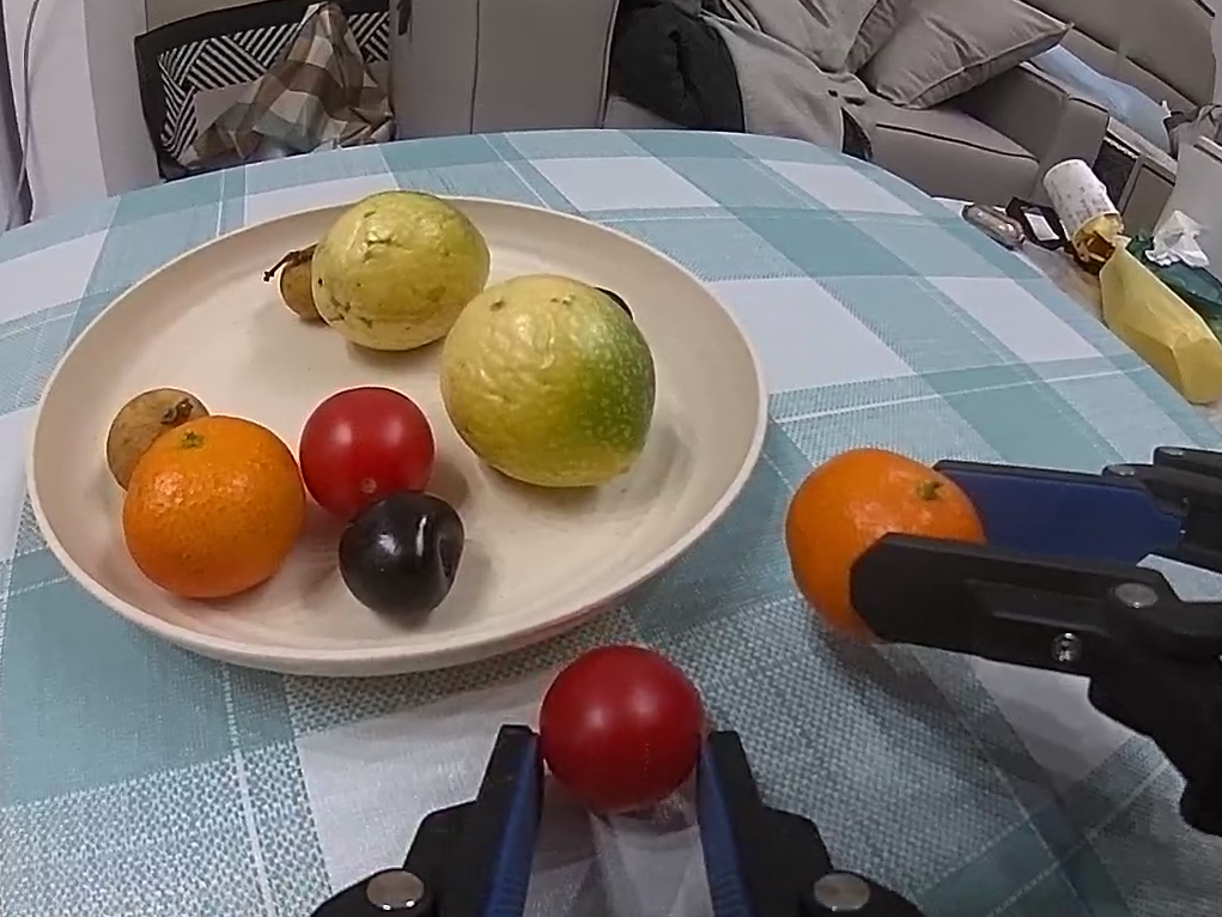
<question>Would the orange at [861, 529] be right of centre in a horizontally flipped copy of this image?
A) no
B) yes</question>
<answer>A</answer>
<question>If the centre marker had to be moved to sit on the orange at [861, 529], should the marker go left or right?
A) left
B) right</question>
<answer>B</answer>
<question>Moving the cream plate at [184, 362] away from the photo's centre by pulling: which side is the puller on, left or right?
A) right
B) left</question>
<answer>B</answer>
